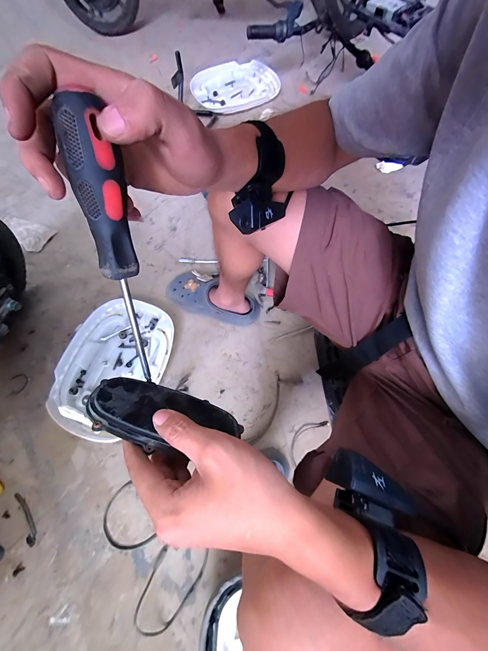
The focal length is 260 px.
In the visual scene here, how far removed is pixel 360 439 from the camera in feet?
1.09

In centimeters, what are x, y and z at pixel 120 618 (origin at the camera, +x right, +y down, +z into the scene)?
(-25.2, 59.7, 53.0)

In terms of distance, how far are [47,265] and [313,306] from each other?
857 millimetres

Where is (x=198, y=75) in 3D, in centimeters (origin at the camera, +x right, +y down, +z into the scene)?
(-19.3, -104.9, 109.5)

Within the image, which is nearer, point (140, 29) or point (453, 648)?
point (453, 648)

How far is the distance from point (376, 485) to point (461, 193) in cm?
24.8

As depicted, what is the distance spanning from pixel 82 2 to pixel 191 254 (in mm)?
1577

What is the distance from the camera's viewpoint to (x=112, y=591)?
0.55 meters

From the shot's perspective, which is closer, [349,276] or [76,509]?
[349,276]

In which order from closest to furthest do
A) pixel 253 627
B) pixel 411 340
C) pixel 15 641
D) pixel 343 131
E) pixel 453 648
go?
pixel 453 648, pixel 253 627, pixel 343 131, pixel 411 340, pixel 15 641

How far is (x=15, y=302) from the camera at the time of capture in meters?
0.61

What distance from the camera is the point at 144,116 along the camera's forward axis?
0.442ft

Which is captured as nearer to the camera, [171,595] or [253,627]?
[253,627]

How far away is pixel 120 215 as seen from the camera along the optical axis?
169 mm

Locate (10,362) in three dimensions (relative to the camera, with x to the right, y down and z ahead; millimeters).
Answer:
(-642, 102, 716)

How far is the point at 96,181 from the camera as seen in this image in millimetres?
153

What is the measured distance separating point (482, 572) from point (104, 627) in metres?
0.71

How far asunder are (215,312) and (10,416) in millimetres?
590

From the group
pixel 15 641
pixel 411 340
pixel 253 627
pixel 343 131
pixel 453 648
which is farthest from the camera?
pixel 15 641

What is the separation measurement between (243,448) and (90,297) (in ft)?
2.59

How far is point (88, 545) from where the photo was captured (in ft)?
1.88

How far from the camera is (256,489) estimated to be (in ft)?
0.53

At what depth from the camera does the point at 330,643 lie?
17.9 centimetres
